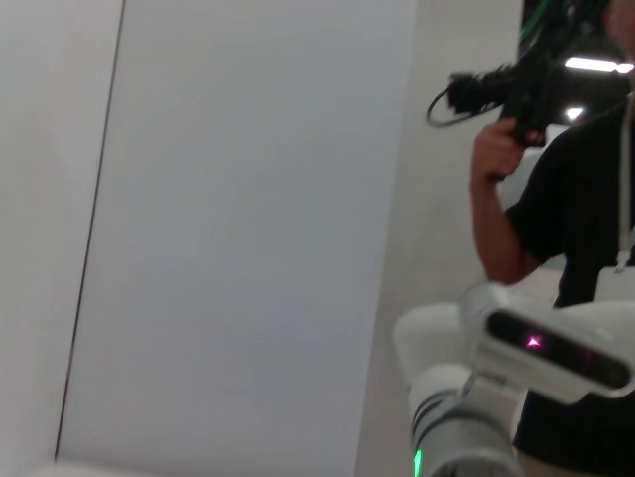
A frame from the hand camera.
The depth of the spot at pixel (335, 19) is 78.3 cm.
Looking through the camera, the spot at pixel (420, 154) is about 160.7 cm away.
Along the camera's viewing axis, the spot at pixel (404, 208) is 160.3 cm out.
